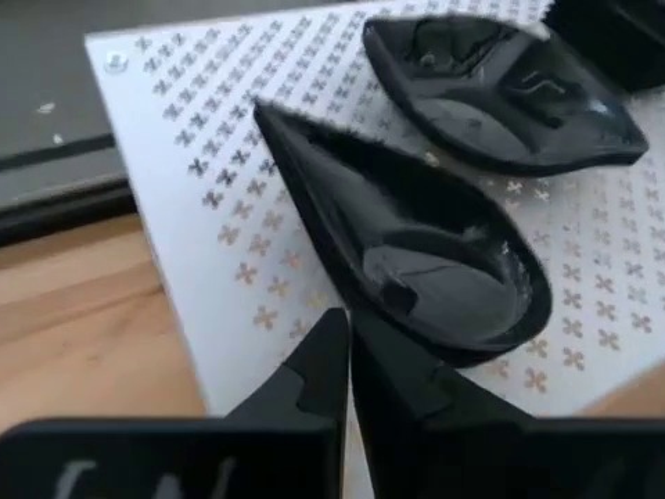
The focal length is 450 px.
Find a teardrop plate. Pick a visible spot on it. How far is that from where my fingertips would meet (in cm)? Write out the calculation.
Where the fingertips would meet: pixel (351, 332), depth ≈ 11.0 cm
Teardrop plate: pixel (402, 228), depth ≈ 12.7 cm
Ahead = object depth - fingertip depth = 12.7 - 11.0 = 1.7 cm
Right of the fingertips ≈ 1.6 cm
Down from the fingertips ≈ -2.7 cm
Total distance = √(ahead² + right² + down²) = √(1.7² + 1.6² + (-2.7)²) = 3.6 cm
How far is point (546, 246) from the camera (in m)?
0.161
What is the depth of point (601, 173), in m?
0.189
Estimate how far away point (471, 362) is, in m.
0.112
